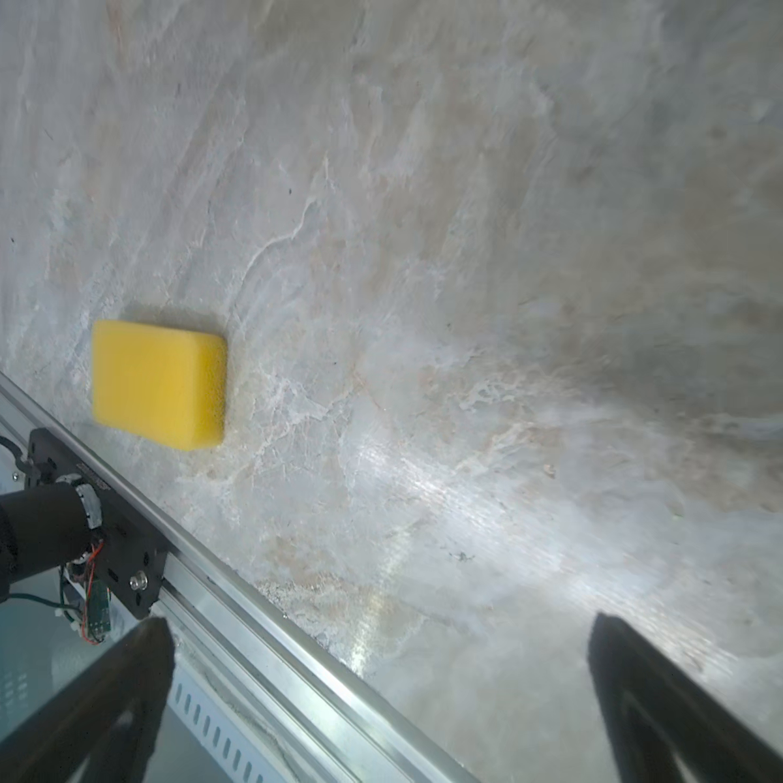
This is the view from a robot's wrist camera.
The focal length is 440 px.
<question>How distant is the yellow sponge from the gripper fingertips?
A) 36.9 cm
B) 15.6 cm
C) 24.0 cm</question>
<answer>C) 24.0 cm</answer>
